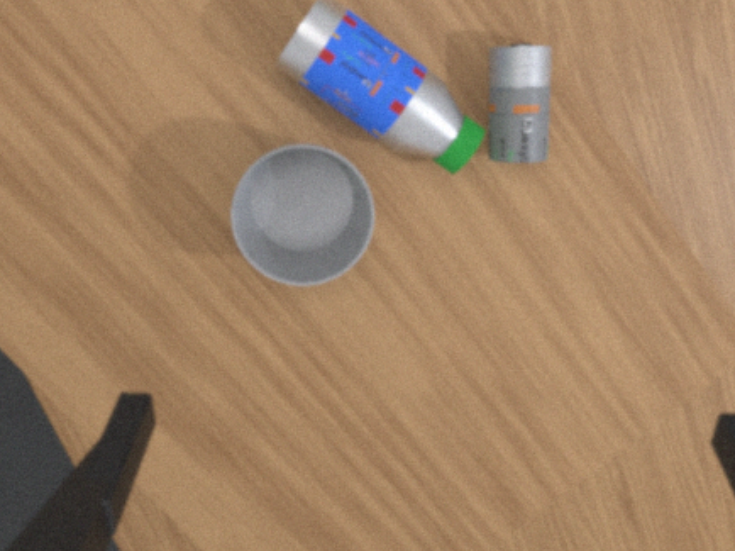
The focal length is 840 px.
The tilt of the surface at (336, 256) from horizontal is 82 degrees.
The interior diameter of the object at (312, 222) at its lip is 70 mm.
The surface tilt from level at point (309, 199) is 0 degrees.
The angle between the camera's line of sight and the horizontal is 74 degrees.
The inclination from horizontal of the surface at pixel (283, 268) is 84 degrees.
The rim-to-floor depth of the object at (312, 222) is 47 mm.
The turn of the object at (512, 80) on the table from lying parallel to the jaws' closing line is 87 degrees.
